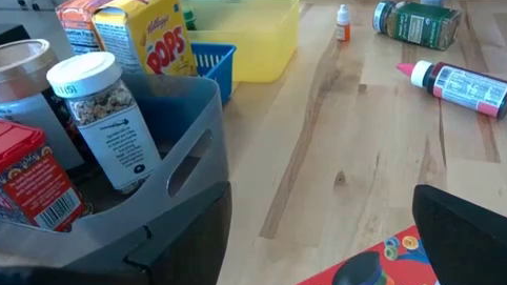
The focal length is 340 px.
[INFO] the red tin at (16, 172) offset left or right of the fingertips: 0.181 m to the left
[INFO] distance, fingertips to the white-lidded jar: 0.195 m
[INFO] the red tin camera depth: 0.208 m
